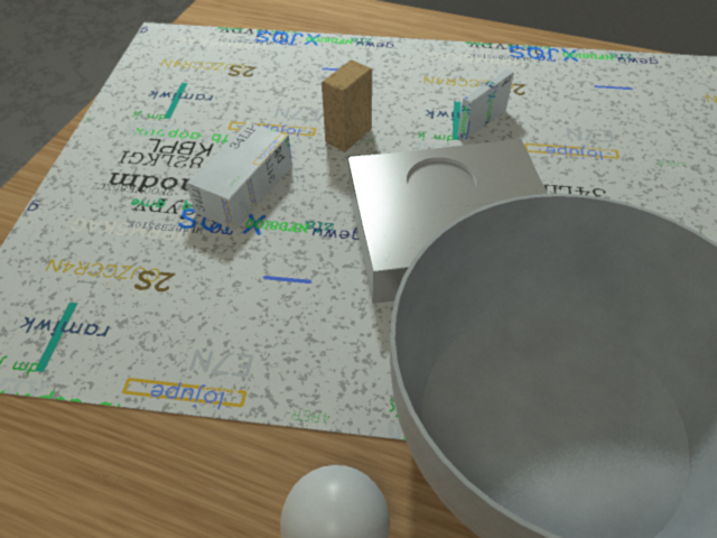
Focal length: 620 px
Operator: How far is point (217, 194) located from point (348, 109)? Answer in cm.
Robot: 13.3
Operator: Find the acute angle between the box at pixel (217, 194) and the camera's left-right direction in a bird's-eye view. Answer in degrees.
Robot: 62
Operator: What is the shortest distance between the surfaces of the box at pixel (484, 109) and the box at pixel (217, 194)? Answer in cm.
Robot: 15.0
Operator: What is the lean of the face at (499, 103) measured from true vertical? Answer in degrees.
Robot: 0
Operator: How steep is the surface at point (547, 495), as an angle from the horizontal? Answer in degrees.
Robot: 0
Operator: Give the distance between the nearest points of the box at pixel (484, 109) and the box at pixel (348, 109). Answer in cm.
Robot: 7.7
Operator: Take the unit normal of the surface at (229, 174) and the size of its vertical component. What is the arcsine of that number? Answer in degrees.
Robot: 90
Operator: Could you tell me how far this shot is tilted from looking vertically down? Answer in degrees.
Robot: 39
